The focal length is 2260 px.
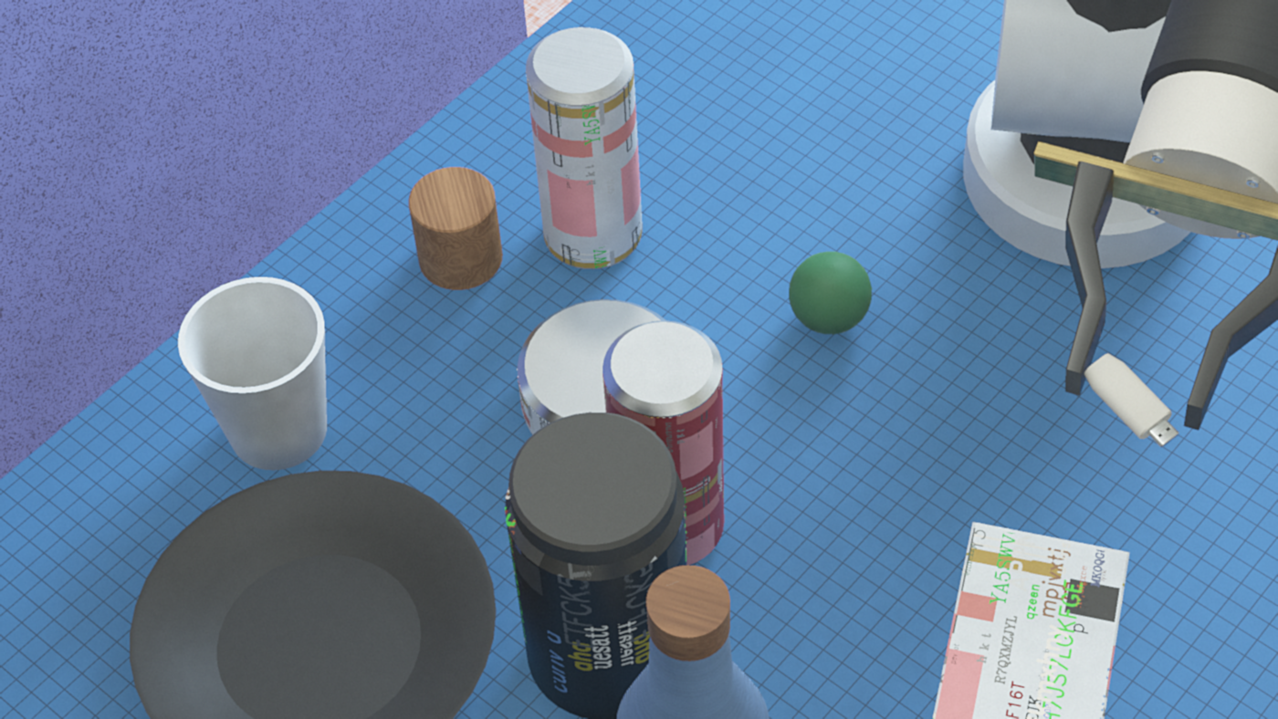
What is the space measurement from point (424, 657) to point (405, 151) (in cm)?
32.6

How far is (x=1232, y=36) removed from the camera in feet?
2.647

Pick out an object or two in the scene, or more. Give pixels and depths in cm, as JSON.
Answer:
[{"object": "jar", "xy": [591, 553], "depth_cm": 92.6}, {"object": "ball", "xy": [830, 293], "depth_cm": 113.9}]

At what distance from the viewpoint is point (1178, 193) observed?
32.01 inches

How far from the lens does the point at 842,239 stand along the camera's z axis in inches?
47.63

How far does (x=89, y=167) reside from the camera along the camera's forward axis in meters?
1.448

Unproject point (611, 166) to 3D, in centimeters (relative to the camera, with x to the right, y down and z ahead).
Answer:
(-1.4, -9.7, 113.9)

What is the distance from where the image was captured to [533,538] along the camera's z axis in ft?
3.068

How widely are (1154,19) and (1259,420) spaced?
207 mm

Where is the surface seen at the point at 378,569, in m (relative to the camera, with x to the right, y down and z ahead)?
(-0.126, 0.101, 1.090)

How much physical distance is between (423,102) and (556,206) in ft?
1.868

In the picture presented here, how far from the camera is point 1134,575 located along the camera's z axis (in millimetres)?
1078

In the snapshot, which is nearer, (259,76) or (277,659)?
(277,659)

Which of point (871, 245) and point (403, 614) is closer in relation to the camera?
point (403, 614)

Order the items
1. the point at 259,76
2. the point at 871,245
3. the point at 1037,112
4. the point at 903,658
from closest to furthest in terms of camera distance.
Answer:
the point at 903,658
the point at 1037,112
the point at 871,245
the point at 259,76

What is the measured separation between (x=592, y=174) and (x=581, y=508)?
256 millimetres

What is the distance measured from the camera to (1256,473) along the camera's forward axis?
111.0 cm

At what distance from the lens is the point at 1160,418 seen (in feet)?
2.567
